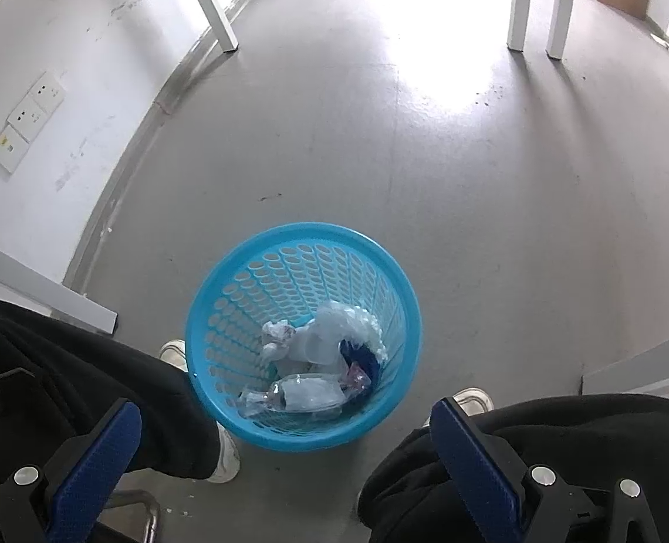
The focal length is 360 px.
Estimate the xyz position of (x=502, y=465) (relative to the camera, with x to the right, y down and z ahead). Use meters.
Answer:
(0.044, 0.046, 0.073)

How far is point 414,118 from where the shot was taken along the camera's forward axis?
0.85 m

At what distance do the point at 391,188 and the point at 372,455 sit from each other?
53.5 centimetres

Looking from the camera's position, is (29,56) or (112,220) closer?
(29,56)

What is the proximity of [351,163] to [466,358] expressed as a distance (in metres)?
0.49

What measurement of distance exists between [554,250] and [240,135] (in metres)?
0.82

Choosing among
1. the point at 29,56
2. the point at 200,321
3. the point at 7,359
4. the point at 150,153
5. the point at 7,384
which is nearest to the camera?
the point at 7,384

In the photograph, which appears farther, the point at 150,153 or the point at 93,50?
the point at 150,153

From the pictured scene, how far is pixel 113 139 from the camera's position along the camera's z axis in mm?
827

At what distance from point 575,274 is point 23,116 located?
1222 mm

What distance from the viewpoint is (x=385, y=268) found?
41.7cm

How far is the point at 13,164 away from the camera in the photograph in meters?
0.52

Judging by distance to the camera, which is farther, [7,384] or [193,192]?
[193,192]

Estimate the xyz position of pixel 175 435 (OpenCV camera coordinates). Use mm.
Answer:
(-184, 193, 363)

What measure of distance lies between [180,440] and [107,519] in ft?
1.46

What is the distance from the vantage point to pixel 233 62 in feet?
3.63

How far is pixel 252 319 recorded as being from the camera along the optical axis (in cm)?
53.4

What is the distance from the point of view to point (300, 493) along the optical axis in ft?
1.73

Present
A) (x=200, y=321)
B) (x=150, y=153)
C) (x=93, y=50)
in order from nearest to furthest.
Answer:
(x=200, y=321)
(x=93, y=50)
(x=150, y=153)

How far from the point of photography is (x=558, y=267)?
2.096 feet

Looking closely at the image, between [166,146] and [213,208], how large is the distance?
33.7 cm

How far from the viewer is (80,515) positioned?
0.179 feet

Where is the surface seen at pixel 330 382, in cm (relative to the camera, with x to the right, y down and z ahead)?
(-0.3, 15.4, 48.9)
